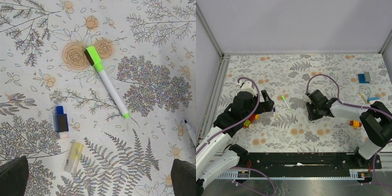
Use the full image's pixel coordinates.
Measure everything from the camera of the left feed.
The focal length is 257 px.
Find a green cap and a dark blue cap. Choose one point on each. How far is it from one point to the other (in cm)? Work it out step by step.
Green cap: pixel (94, 57), depth ≈ 33.8 cm
Dark blue cap: pixel (60, 120), depth ≈ 31.4 cm
Difference in the image plane ≈ 9.4 cm
Depth difference = 33.8 - 31.4 = 2.4 cm
Straight-line distance = √(difference in the image plane² + depth difference²) = √(9.4² + 2.4²) = 9.7 cm
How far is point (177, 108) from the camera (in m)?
0.39
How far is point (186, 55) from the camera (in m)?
0.41
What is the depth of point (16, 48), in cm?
31.4
